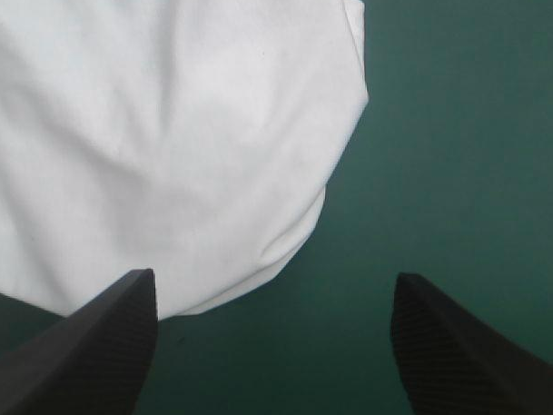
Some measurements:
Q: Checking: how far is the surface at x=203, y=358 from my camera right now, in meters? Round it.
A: 0.28 m
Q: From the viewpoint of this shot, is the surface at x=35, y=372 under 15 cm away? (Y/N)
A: Y
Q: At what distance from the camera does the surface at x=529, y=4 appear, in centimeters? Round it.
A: 28 cm
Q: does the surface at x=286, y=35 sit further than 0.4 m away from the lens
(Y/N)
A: N
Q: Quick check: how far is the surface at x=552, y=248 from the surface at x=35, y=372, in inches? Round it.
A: 12 in
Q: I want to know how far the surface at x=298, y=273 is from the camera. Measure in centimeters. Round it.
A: 28 cm
